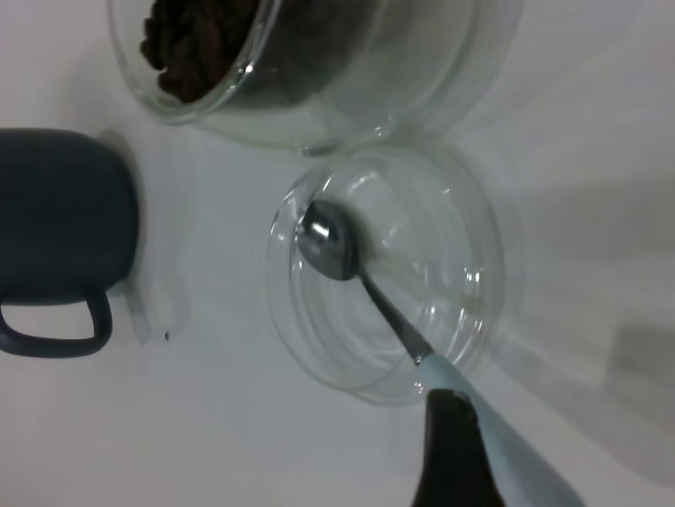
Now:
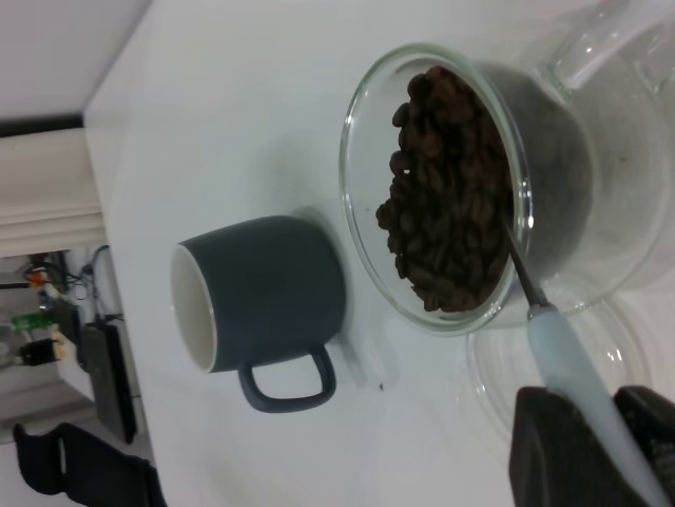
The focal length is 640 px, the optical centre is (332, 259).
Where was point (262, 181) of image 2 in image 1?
[58, 110]
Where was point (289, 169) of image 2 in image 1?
[89, 90]
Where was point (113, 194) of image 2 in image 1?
out of view
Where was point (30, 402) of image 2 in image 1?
out of view
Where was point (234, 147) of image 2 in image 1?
[32, 76]
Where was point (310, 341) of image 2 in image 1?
[83, 279]
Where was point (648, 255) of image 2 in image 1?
[454, 116]
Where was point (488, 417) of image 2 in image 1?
[279, 347]
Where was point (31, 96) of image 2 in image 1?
out of view
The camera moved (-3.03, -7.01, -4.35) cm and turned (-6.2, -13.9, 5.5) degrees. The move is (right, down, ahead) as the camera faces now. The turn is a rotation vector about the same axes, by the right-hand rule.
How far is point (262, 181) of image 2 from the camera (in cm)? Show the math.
Match in image 1: (58, 110)
Lens distortion: small
Corrected for the turn = (58, 110) rotated by (6.2, 13.9, -5.5) degrees = (207, 67)
Parallax in y = 67 - 181 = -114 px
Pixels from centre = 67 - 259 = -192 px
Depth = (focal length × move down - pixels from centre × move ahead) / parallax = (640 × (-7.01) - (-192) × (-4.35)) / (-114) = (-4486.4 - 835.2) / (-114) = -5321.6 / (-114) = 46.7 cm
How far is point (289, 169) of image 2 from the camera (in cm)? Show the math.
Match in image 1: (89, 90)
Lens distortion: small
Corrected for the turn = (89, 90) rotated by (6.2, 13.9, -5.5) degrees = (232, 43)
Parallax in y = 43 - 169 = -126 px
Pixels from centre = 43 - 259 = -216 px
Depth = (focal length × move down - pixels from centre × move ahead) / parallax = (640 × (-7.01) - (-216) × (-4.35)) / (-126) = (-4486.4 - 939.6) / (-126) = -5426 / (-126) = 43.1 cm
